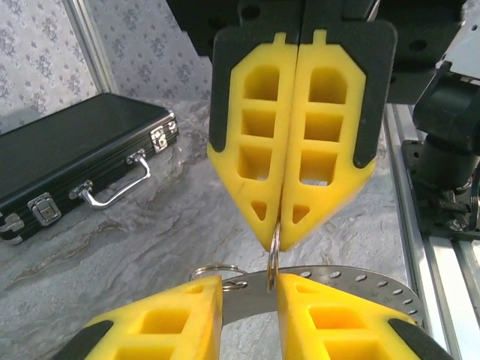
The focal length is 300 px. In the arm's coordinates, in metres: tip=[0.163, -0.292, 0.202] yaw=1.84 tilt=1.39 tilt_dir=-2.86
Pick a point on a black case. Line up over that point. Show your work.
Black case: at (80, 144)
Going straight down, the gripper lands: below the image
Error right in the image ≈ -0.253 m
Error up in the image ≈ 0.323 m
Image right, in the arm's axes = (cos(yaw), sin(yaw)) = (cos(1.84), sin(1.84)) = (-0.266, 0.964)
Image up, in the arm's axes = (-sin(yaw), cos(yaw)) = (-0.964, -0.266)
Move = error right × image right + error up × image up = -0.253 × (-0.266, 0.964) + 0.323 × (-0.964, -0.266) = (-0.244, -0.330) m
Target = tip + move = (0.163, -0.292) + (-0.244, -0.330) = (-0.081, -0.622) m
Distance to move = √((-0.244)² + (-0.330)²) = 0.410 m
Lined up already (within 0.02 m)? 0.410 ≥ 0.02, so no
